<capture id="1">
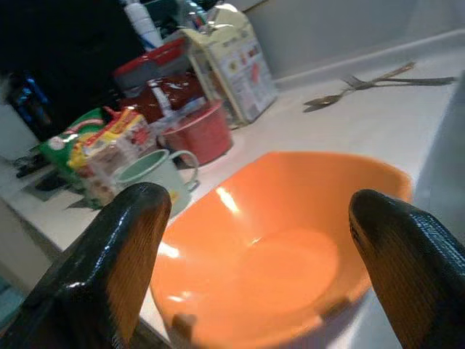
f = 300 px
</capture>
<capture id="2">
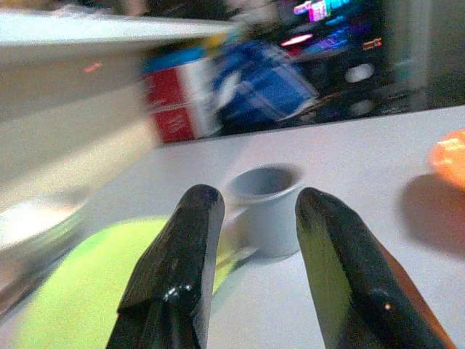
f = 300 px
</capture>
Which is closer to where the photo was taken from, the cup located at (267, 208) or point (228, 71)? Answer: The cup located at (267, 208), by the look of it.
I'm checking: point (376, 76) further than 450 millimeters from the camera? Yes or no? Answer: Yes.
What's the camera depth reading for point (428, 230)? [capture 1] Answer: Point (428, 230) sits about 67 millimeters away.
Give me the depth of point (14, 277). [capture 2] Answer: Maybe 380 millimeters.
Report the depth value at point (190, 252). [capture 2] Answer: 63 millimeters, roughly.
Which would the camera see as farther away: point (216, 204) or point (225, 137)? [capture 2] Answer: Point (225, 137) is further.
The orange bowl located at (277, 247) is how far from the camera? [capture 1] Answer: Around 267 millimeters.
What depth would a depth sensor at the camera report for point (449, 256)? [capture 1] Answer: 61 millimeters, roughly.
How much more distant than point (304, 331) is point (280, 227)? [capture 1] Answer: Point (280, 227) sits 155 millimeters further back.
